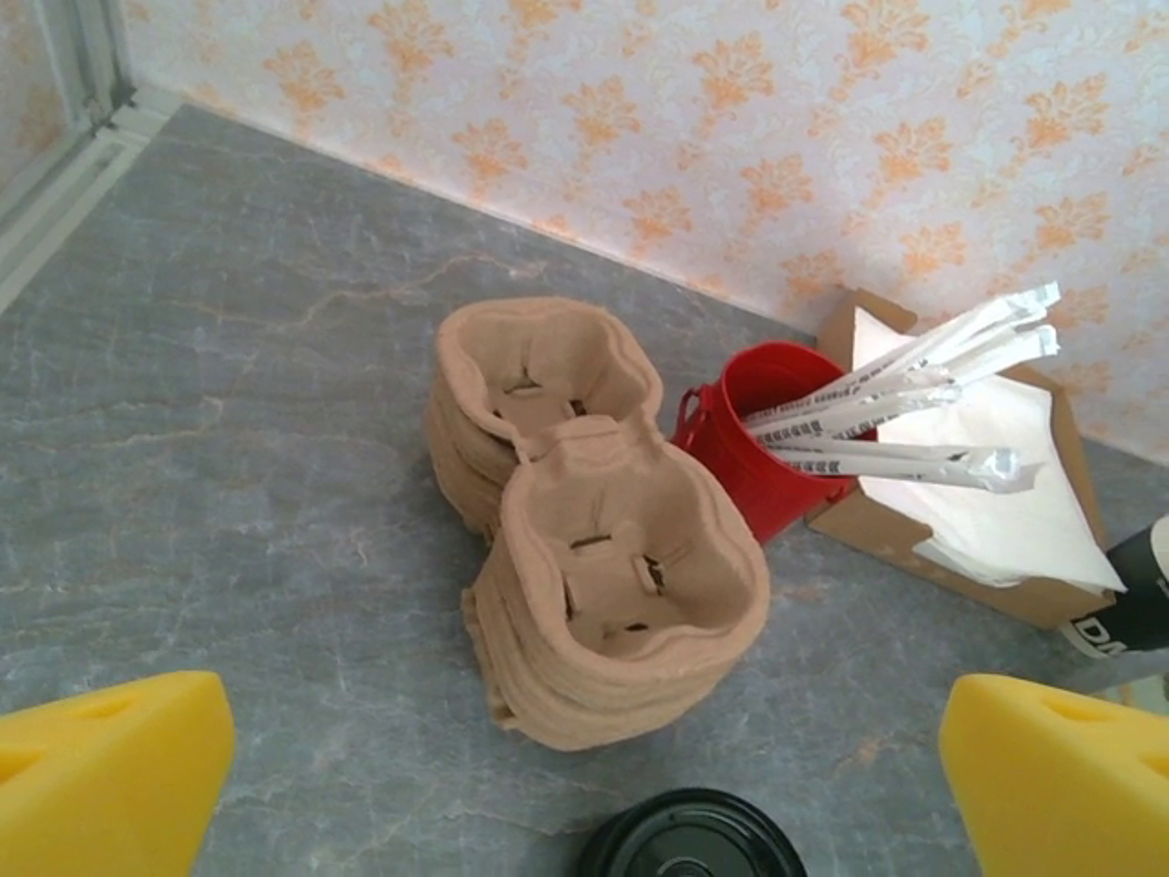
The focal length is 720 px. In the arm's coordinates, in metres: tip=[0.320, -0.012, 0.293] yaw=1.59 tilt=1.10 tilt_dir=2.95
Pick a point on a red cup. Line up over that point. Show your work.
Red cup: pixel (777, 373)
Where the gripper would land: (354, 865)
Error right in the picture ≈ 0.194 m
Error up in the picture ≈ 0.252 m
Picture right, in the arm's axes = (cos(yaw), sin(yaw)) = (cos(1.59), sin(1.59)) = (-0.019, 1.000)
Picture up, in the arm's axes = (-sin(yaw), cos(yaw)) = (-1.000, -0.019)
Move = error right × picture right + error up × picture up = 0.194 × (-0.019, 1.000) + 0.252 × (-1.000, -0.019) = (-0.256, 0.189) m
New position = tip + move = (0.320, -0.012) + (-0.256, 0.189) = (0.064, 0.177) m
Distance to move = √((-0.256)² + 0.189²) = 0.318 m
Already lined up (within 0.02 m)? 0.318 ≥ 0.02, so no
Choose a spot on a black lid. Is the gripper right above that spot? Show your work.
Black lid: pixel (687, 832)
Where the gripper would land: (354, 865)
Error right in the picture ≈ 0.134 m
Error up in the picture ≈ 0.011 m
Picture right, in the arm's axes = (cos(yaw), sin(yaw)) = (cos(1.59), sin(1.59)) = (-0.019, 1.000)
Picture up, in the arm's axes = (-sin(yaw), cos(yaw)) = (-1.000, -0.019)
Move = error right × picture right + error up × picture up = 0.134 × (-0.019, 1.000) + 0.011 × (-1.000, -0.019) = (-0.014, 0.134) m
New position = tip + move = (0.320, -0.012) + (-0.014, 0.134) = (0.306, 0.122) m
Distance to move = √((-0.014)² + 0.134²) = 0.135 m
Lined up (within 0.02 m)? 0.135 ≥ 0.02, so no
